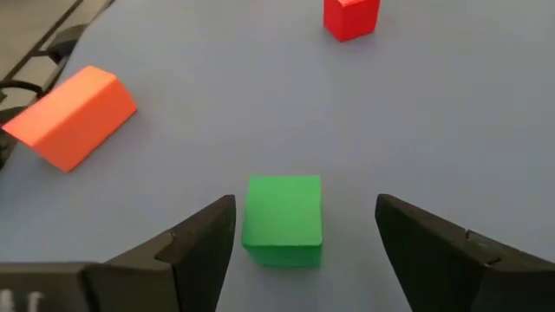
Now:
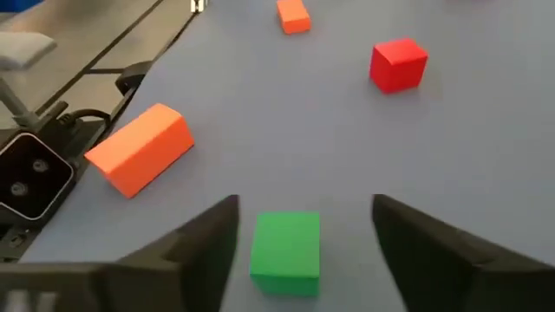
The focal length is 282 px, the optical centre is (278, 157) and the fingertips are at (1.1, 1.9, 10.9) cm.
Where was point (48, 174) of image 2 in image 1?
out of view
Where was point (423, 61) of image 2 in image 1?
[377, 2]
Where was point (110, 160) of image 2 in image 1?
[34, 132]
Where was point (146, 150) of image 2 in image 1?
[76, 118]
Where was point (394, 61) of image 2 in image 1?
[345, 2]
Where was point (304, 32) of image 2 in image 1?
out of view
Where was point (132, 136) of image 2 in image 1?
[58, 104]
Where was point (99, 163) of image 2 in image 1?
[20, 135]
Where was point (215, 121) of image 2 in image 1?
[159, 83]
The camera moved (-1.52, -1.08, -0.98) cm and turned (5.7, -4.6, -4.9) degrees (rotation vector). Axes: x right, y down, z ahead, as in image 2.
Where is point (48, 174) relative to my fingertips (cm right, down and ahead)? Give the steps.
Match in image 1: out of view, so can't triangulate
Depth ~ 18.1 cm
Right of the camera ~ -15.0 cm
Down from the camera ~ 1.1 cm
Offset = (right, down, depth) - fingertips = (-15.0, 1.1, 18.1) - (1.1, 1.9, 10.9) = (-16.1, -0.8, 7.2) cm
Is that point where the fingertips would close? no
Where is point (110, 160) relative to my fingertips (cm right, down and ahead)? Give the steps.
Match in image 1: (34, 132)
Lens distortion: small
Without the rotation = (34, 132) rotated by (-5.7, 4.6, 4.9) degrees = (74, 142)
Disparity in x = 74 - 110 = -36 px
Pixels from centre = 74 - 278 = -204 px
Depth = (focal length * move right - pixels from centre * move ahead) / disparity = (282 * (-1.52) - (-204) * (-0.98)) / (-36) = (-428.64 - 199.92) / (-36) = -628.56 / (-36) = 17.5 cm
Right of the camera = (x - centre x) * depth / focal length = (110 - 278) * 17.5 / 282 = -10.4 cm
Down from the camera = (y - centre y) * depth / focal length = (160 - 157) * 17.5 / 282 = 0.2 cm
Offset = (right, down, depth) - fingertips = (-10.4, 0.2, 17.5) - (1.1, 1.9, 10.9) = (-11.5, -1.7, 6.6) cm
Is that point where the fingertips would close? no
